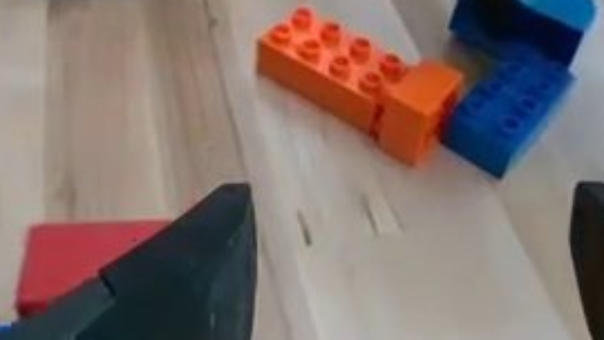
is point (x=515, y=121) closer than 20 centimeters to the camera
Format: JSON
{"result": false}
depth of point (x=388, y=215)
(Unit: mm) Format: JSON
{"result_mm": 289}
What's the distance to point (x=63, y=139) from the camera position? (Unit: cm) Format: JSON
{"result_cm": 30.2}
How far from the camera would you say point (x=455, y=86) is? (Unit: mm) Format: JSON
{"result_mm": 301}
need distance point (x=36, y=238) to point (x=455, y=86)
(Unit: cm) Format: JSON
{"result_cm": 17.1}
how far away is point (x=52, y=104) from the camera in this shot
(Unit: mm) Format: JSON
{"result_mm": 313}
